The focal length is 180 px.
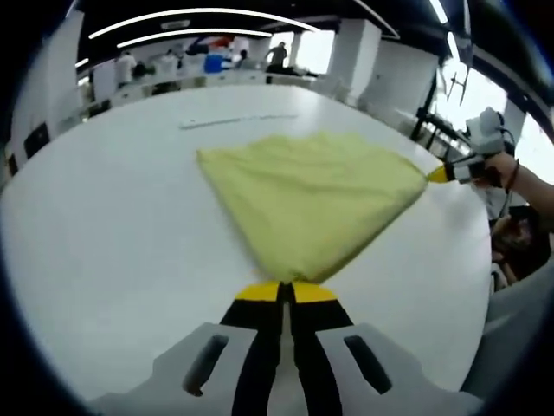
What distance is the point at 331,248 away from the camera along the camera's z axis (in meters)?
0.143

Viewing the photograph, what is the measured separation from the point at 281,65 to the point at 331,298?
299.1cm

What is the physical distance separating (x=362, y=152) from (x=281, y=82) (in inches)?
123.35

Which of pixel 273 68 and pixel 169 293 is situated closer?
pixel 169 293

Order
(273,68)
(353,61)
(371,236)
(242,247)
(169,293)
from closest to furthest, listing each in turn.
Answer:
1. (169,293)
2. (242,247)
3. (371,236)
4. (273,68)
5. (353,61)

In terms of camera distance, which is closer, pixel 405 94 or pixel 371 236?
pixel 371 236

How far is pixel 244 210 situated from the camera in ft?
0.538

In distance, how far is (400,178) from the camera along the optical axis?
0.250m

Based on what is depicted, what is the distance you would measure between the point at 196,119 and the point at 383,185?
38.5 cm

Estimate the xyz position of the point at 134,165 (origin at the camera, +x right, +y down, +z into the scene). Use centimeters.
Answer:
(-21.8, -5.7, 19.8)

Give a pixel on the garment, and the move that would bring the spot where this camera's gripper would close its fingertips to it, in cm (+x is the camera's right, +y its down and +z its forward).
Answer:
[312, 195], offset (3.1, -5.9, 6.0)

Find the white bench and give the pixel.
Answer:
(104, 225)

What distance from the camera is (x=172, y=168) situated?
203 millimetres

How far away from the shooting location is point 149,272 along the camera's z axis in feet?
0.348

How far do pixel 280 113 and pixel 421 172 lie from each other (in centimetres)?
36.5

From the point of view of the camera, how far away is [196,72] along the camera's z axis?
1.577 meters

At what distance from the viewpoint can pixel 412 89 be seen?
2.948m

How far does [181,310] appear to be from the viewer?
0.094 meters

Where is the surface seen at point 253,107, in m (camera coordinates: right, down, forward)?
(-0.085, -0.267, 0.453)
